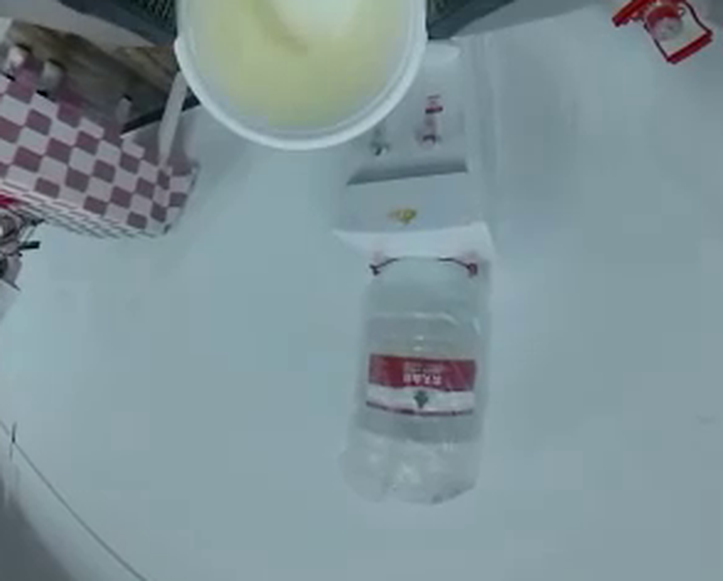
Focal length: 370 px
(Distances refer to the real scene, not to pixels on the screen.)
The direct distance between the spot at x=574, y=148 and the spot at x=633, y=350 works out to 44.5 cm.
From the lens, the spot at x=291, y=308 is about 102.8 cm away.
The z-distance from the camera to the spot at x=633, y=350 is 66.9 cm.
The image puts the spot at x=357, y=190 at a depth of 67.5 cm.
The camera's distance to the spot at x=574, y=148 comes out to 76.2 cm.
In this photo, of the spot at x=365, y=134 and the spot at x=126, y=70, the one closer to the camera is the spot at x=365, y=134.
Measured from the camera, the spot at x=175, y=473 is 112.3 cm away.
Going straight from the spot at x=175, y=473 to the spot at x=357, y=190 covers 110.5 cm.
